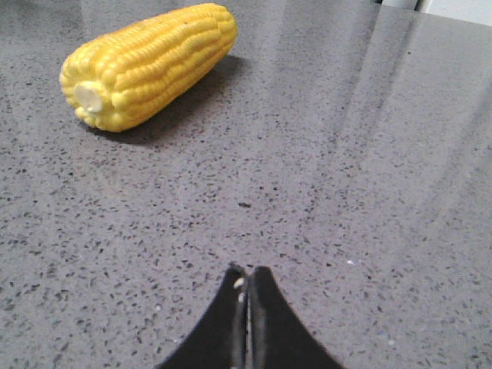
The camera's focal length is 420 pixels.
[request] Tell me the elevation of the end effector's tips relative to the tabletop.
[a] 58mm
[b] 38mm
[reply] [b] 38mm
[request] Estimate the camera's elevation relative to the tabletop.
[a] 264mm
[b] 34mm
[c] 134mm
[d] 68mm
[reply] [c] 134mm
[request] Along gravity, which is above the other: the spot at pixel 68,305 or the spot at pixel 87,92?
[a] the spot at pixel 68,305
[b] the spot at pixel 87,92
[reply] [b] the spot at pixel 87,92
